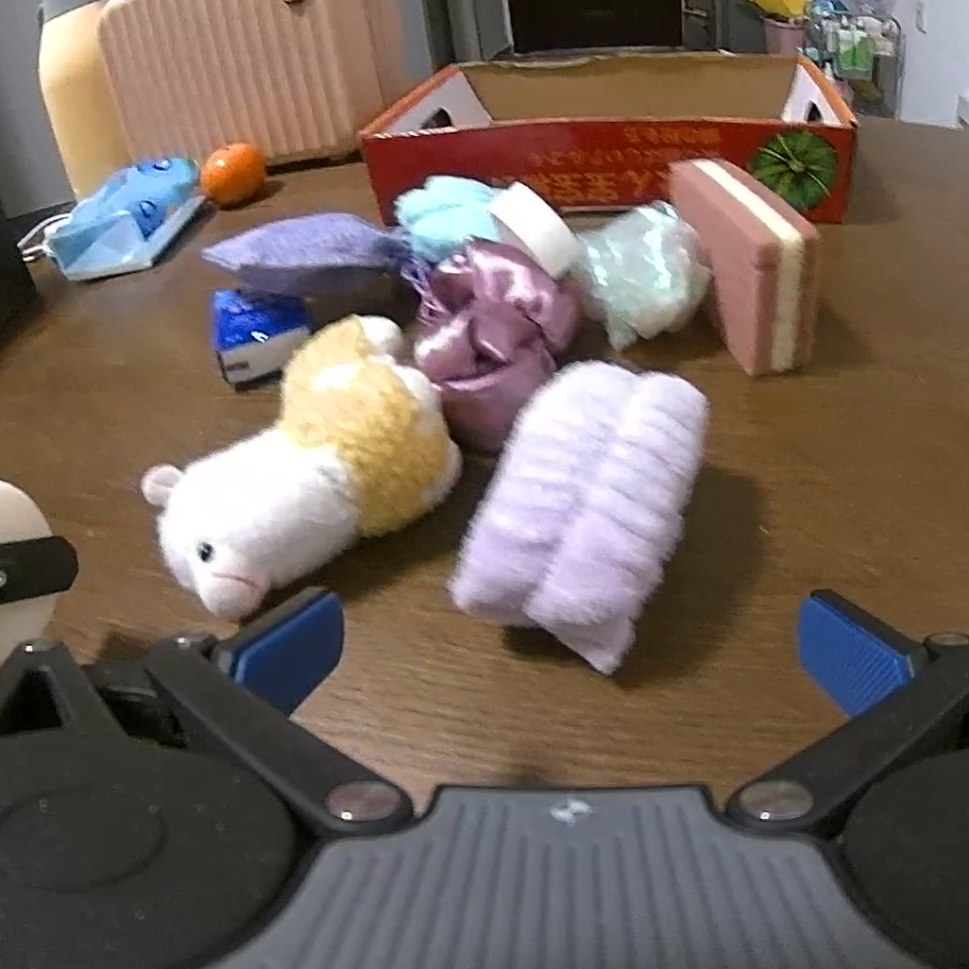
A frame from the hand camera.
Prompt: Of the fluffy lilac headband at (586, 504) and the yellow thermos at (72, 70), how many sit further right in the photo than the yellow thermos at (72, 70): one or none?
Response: one

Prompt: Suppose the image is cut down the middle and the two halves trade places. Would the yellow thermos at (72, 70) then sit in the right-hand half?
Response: yes

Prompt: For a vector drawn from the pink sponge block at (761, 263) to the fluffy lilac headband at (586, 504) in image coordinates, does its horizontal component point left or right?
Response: left

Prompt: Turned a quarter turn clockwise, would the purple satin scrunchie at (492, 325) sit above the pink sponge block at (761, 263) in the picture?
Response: yes

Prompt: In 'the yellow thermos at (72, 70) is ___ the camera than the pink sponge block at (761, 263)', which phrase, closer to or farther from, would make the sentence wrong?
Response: closer to

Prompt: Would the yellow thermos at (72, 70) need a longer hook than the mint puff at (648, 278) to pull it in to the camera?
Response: yes

